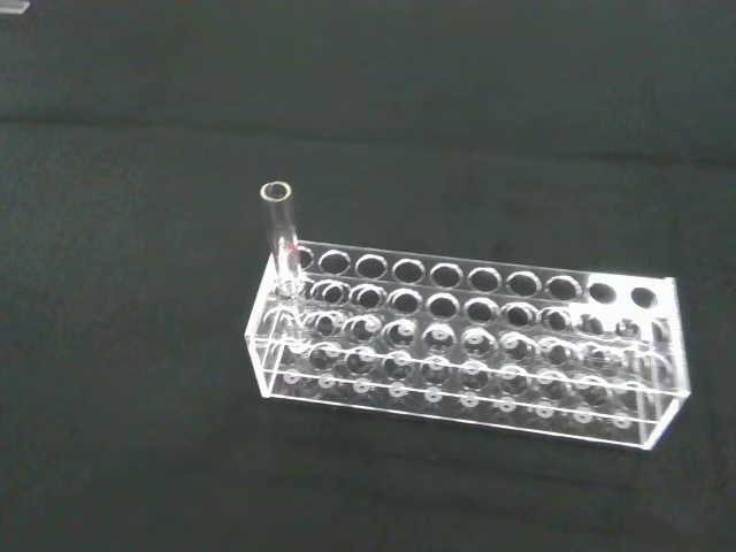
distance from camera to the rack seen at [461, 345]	43.4 centimeters.
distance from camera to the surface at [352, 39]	72.0 centimeters.
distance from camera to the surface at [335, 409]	46.1 centimeters.
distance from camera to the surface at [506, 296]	43.7 centimeters.
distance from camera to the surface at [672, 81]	67.0 centimeters.
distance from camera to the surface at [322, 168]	60.4 centimeters.
